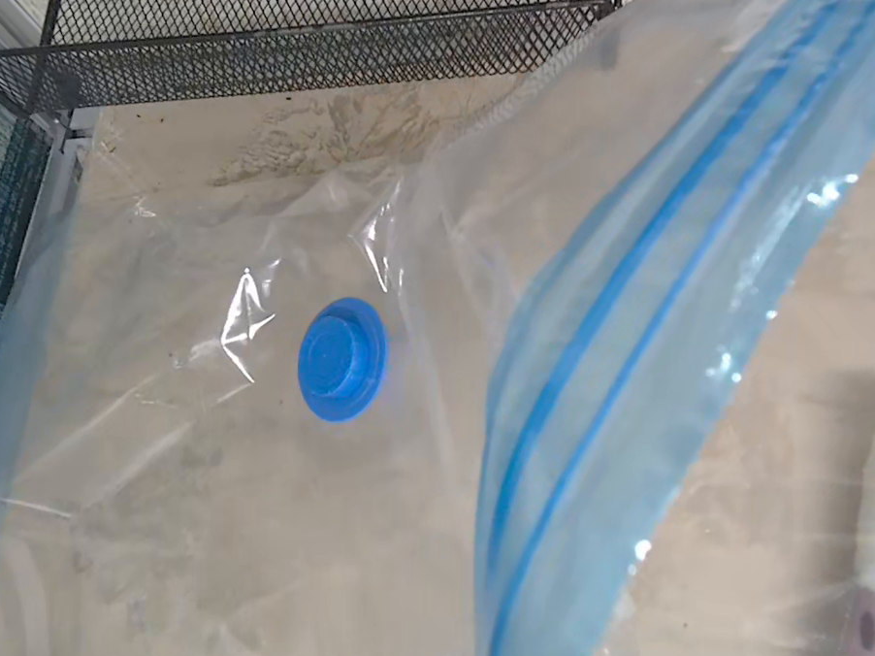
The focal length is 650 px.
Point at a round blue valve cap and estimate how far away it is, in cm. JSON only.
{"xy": [346, 338], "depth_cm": 34.7}
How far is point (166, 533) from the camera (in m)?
0.352
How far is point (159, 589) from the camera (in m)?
0.342
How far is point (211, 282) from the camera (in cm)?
40.3
